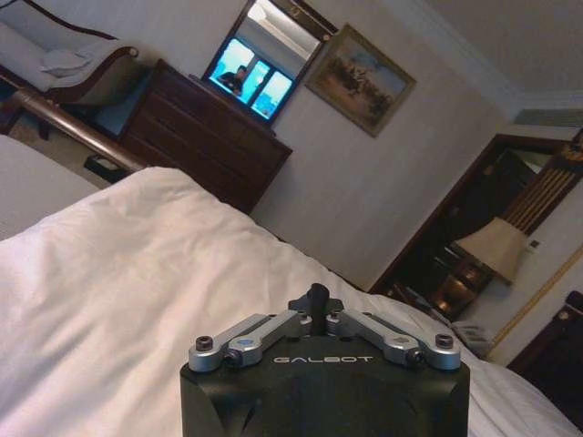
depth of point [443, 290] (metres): 2.43
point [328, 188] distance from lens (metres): 3.35
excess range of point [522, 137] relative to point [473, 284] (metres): 0.67
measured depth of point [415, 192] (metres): 3.45
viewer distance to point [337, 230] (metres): 3.49
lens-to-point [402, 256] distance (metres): 3.57
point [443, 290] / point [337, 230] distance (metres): 1.28
